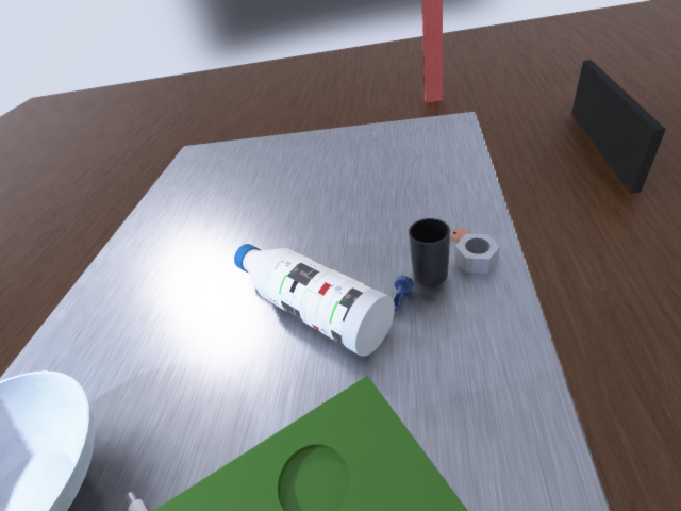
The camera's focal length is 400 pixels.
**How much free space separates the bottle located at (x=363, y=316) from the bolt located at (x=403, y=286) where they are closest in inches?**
0.4

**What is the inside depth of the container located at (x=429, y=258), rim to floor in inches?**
2.1

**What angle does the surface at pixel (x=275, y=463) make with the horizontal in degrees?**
0

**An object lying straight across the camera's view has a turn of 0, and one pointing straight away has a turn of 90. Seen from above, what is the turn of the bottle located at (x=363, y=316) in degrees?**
40

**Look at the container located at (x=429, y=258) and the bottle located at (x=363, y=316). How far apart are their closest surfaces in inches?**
2.1

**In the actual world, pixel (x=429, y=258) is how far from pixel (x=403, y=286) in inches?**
1.6

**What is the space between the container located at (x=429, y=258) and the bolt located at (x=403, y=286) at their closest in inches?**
0.4

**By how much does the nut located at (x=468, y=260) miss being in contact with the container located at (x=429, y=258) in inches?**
0.5

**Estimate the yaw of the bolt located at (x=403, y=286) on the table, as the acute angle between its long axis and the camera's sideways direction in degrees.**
67

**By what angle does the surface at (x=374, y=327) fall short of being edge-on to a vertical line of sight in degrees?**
0

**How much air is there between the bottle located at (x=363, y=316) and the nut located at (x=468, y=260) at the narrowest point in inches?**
3.8

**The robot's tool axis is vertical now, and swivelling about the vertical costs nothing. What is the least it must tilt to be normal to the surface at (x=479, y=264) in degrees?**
89

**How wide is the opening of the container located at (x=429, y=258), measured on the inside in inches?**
1.4

